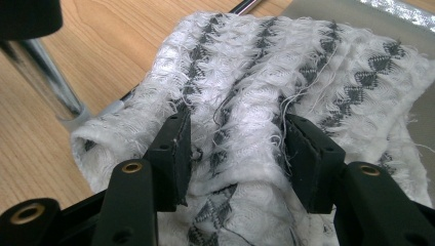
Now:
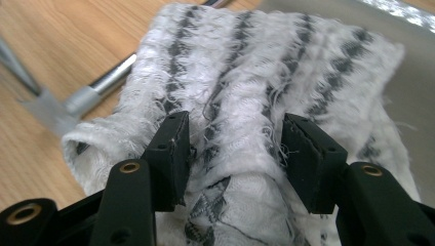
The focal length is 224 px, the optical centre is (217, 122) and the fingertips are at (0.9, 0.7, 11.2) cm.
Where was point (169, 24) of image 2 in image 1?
[193, 28]
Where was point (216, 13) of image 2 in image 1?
[241, 20]
